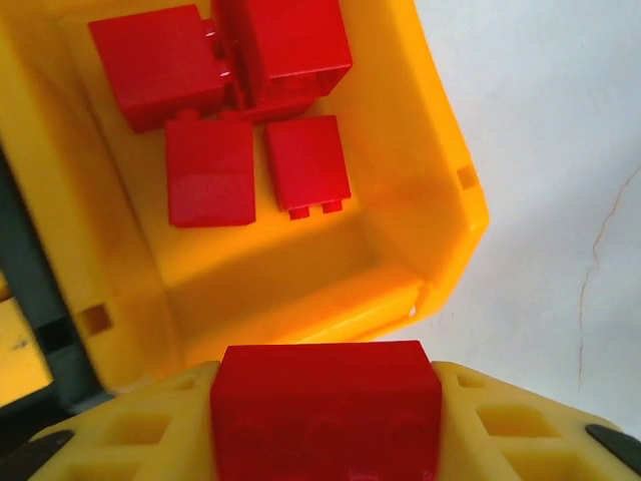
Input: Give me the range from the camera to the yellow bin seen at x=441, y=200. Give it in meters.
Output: About 0.133 m.
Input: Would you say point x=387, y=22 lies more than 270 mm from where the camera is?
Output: Nope
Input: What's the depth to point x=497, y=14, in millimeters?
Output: 220 mm from the camera.
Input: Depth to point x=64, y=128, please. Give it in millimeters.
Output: Looks like 110 mm.
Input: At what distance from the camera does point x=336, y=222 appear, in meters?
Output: It's roughly 0.191 m from the lens.
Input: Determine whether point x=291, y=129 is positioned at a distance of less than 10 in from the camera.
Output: Yep
